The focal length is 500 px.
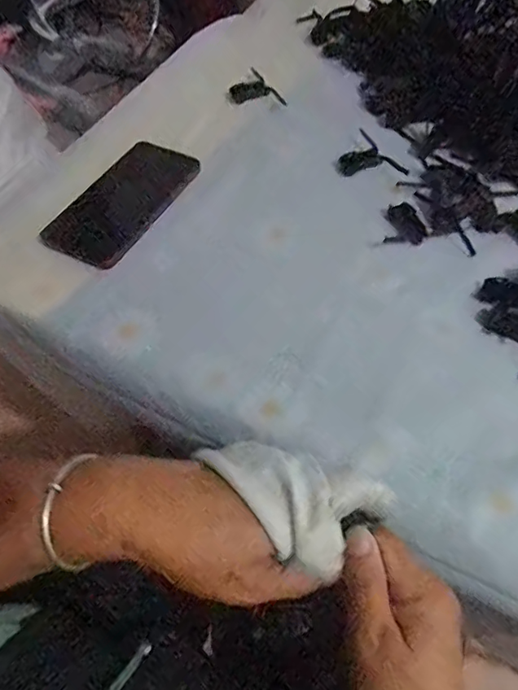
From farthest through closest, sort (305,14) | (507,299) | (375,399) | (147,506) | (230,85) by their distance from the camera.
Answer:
(305,14) > (230,85) > (507,299) > (375,399) > (147,506)

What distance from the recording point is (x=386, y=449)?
0.36 metres

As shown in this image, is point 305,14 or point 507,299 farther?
point 305,14

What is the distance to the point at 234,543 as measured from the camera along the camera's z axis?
0.24 m

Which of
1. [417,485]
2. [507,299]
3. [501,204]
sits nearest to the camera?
[417,485]

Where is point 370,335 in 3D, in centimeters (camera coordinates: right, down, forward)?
(9.4, -0.8, 41.9)

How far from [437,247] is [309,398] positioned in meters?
0.21

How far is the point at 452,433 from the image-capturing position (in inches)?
14.79

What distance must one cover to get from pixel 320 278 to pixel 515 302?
0.17 meters

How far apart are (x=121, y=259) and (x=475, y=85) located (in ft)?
1.42

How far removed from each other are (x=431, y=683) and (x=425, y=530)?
0.11m

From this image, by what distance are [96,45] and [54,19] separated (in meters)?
0.13

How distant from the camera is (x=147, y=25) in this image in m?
1.38

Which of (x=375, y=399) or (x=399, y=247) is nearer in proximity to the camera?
(x=375, y=399)

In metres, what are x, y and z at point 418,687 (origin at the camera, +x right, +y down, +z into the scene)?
(0.075, 0.163, 0.237)

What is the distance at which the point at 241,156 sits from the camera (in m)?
0.53

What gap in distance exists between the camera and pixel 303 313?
0.43 metres

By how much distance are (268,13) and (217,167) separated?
32.2 centimetres

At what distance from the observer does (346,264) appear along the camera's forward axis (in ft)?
1.50

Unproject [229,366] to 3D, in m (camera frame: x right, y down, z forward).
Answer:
(-0.024, 0.017, 0.402)

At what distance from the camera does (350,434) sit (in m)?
0.37

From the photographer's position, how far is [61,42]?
1.30 meters

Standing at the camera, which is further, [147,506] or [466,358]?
[466,358]
